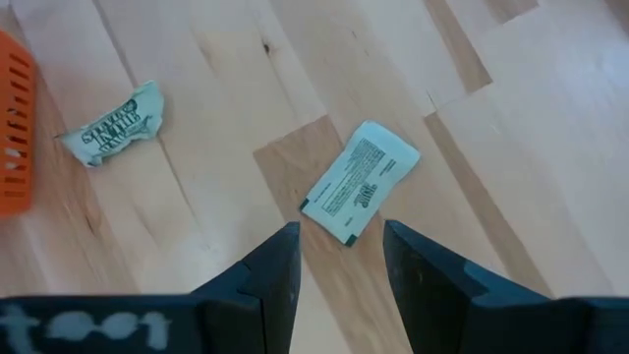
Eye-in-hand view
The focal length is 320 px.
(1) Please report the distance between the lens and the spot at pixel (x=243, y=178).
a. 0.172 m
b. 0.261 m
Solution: a
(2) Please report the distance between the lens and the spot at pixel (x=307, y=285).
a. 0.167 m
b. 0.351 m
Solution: a
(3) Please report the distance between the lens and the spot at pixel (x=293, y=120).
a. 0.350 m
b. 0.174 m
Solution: b
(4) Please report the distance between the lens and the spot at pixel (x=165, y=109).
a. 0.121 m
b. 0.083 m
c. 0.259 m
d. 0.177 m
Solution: d
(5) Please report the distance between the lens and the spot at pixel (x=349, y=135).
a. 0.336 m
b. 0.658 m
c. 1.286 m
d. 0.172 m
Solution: d
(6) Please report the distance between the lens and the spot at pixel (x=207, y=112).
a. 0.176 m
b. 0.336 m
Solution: a
